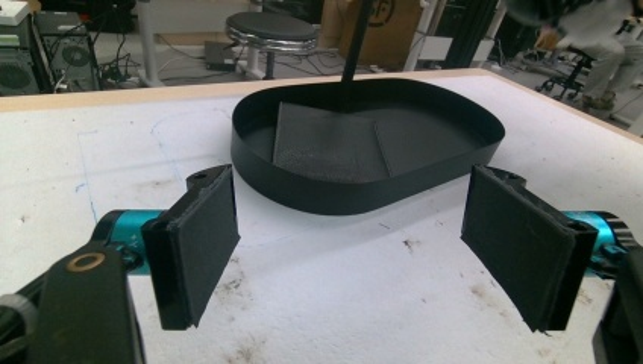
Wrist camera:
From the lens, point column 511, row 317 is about 19.1 centimeters away.
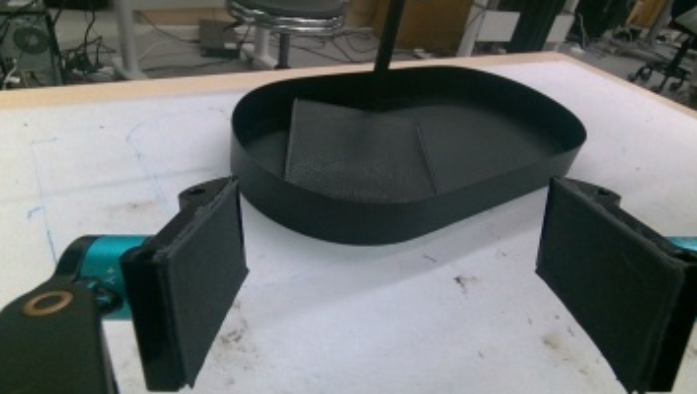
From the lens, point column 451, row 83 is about 40.6 centimeters away.
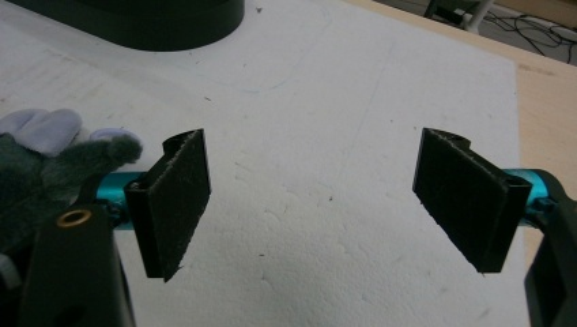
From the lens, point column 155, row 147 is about 19.3 centimeters away.
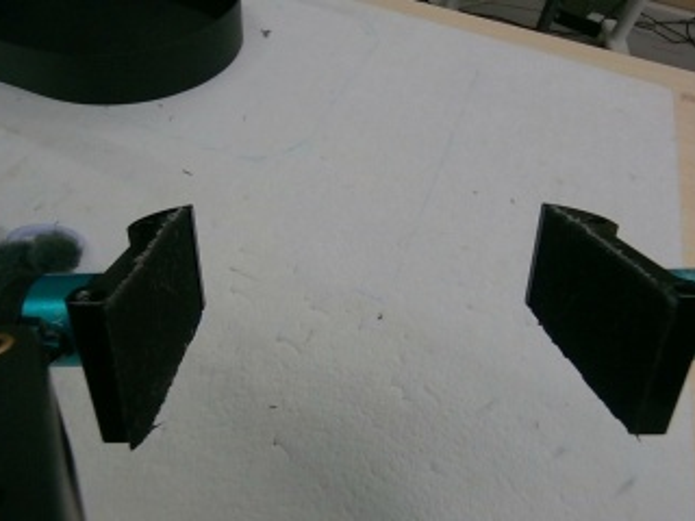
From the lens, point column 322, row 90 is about 28.8 centimeters away.
